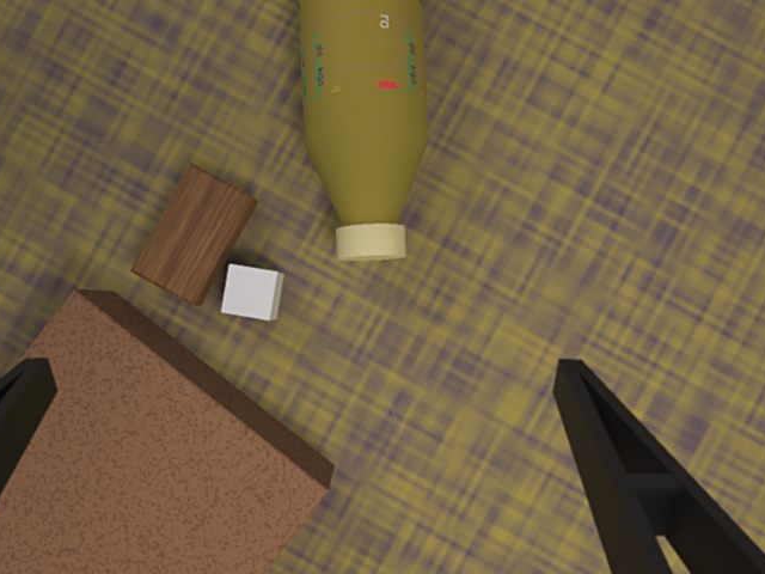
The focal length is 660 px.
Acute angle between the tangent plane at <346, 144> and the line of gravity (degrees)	60°
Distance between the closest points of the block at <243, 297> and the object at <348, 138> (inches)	1 in
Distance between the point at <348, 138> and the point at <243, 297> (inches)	3 in
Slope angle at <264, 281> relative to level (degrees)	0°
